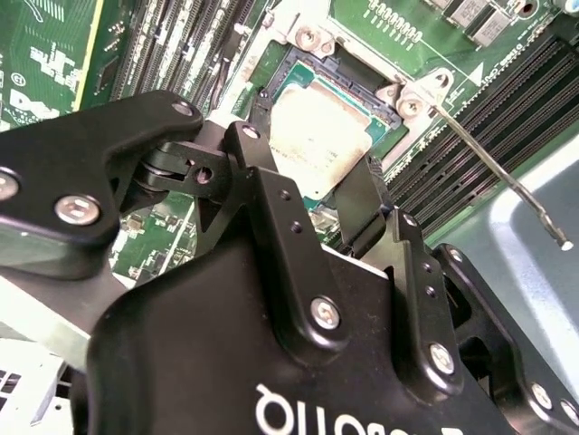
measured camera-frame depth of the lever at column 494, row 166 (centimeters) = 10.3
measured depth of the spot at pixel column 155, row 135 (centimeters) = 9.3
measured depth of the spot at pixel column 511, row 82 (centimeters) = 13.1
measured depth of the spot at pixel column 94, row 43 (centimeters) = 9.9
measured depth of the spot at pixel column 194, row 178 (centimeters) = 11.1
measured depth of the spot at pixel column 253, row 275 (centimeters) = 7.6
